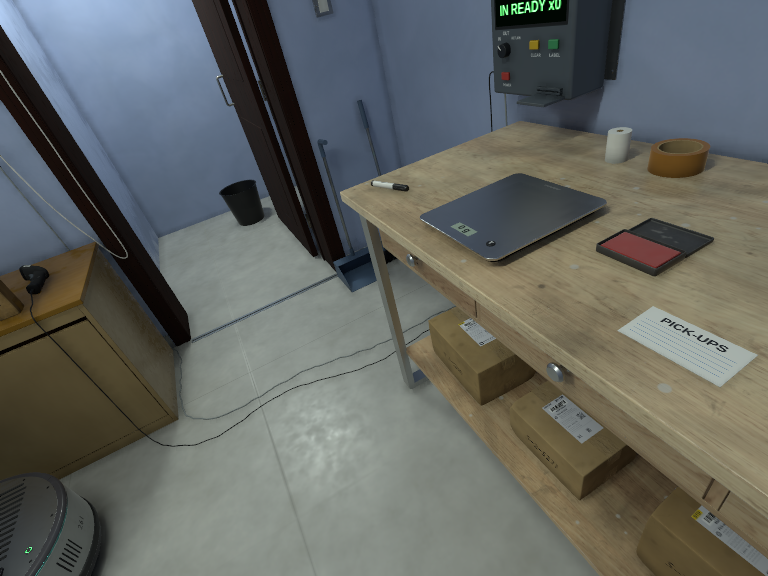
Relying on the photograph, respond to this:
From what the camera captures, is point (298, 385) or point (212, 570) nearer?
point (212, 570)

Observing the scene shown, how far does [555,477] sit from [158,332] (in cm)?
196.9

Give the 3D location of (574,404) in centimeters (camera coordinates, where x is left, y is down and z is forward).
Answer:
(-51.4, 31.5, 107.7)

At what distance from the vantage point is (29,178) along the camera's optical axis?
162.8 centimetres

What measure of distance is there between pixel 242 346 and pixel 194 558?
39.69 inches

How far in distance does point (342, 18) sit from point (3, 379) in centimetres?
201.6

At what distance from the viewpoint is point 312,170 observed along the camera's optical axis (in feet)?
7.007

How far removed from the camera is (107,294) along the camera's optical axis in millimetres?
1666

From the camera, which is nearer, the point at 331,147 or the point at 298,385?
the point at 298,385

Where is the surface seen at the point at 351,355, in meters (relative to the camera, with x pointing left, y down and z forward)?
(0.154, 0.319, 1.888)

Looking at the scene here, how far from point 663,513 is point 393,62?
202.1 cm

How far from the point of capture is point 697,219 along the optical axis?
72.5cm

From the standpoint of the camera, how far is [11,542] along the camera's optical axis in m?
1.197

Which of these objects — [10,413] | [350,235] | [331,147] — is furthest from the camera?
[350,235]

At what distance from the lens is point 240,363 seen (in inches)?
79.15

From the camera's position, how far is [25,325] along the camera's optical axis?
1346 mm

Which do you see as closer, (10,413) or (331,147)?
(10,413)

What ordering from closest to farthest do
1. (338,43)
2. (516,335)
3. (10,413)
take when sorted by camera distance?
(516,335) < (10,413) < (338,43)

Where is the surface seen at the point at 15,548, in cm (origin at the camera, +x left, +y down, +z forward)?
(108.8, 76.9, 117.8)

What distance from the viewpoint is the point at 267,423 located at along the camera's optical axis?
1.672 m

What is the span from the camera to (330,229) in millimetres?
2342

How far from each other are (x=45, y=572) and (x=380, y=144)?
7.184ft

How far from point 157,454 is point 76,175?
1.220 metres
